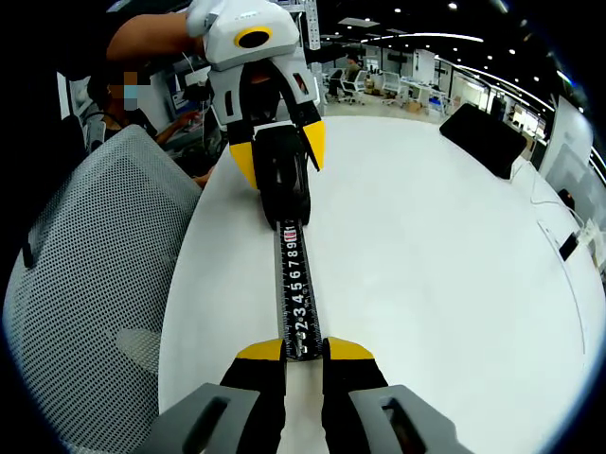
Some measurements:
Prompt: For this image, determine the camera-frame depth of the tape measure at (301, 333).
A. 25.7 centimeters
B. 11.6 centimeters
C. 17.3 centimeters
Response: B

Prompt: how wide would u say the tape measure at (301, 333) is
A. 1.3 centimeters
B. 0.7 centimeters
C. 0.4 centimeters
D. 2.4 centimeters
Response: D

